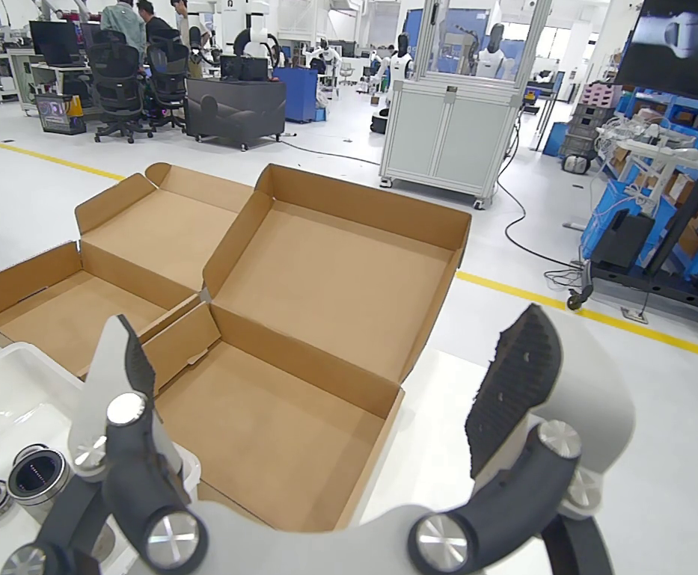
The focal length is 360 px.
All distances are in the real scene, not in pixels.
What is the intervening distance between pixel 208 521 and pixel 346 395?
0.440 metres

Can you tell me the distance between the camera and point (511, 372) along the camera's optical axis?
9.6 centimetres

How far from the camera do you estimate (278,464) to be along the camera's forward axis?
0.408 m

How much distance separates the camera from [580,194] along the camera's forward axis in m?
3.594

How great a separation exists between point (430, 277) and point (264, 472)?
1.060 ft

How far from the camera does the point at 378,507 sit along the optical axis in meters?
0.386

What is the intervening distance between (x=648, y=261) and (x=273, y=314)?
2.212 metres

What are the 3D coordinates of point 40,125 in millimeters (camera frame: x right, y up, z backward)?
(-3357, 1768, -3530)

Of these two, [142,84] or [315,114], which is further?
[315,114]

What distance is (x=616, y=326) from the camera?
177.1 cm

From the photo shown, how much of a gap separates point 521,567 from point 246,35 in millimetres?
3754

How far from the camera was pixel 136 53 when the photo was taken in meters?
3.143

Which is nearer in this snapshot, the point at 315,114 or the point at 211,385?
the point at 211,385

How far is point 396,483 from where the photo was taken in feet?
1.341

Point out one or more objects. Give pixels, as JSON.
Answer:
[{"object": "dark ring", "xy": [37, 475]}]

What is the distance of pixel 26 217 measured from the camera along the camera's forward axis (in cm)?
190.5

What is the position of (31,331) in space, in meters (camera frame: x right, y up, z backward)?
(-0.503, -0.068, -0.514)

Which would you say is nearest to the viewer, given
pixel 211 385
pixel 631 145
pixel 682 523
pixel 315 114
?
pixel 211 385
